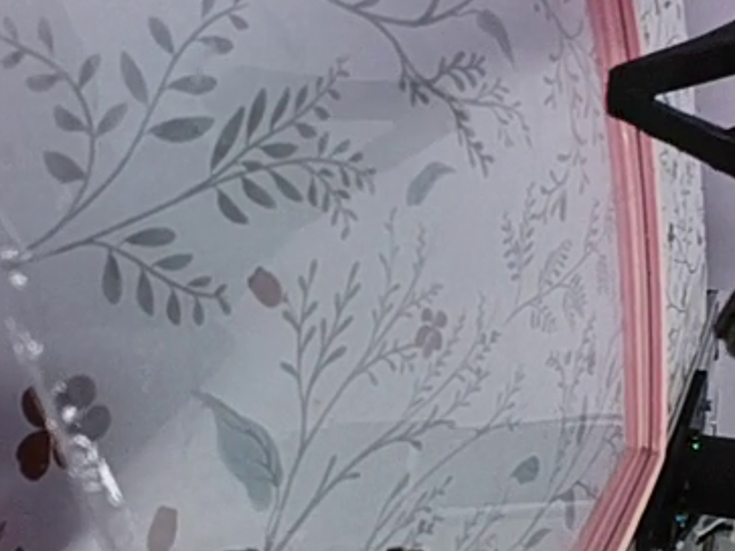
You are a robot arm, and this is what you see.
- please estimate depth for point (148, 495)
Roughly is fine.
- 11 centimetres
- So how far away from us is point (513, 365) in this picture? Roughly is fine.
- 22 centimetres
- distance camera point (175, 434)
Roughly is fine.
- 11 centimetres
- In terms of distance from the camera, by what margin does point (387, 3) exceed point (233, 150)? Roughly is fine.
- 4 centimetres
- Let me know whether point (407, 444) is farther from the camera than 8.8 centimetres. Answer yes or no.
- yes
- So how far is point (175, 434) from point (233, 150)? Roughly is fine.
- 5 centimetres
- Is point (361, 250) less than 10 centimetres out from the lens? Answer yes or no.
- no
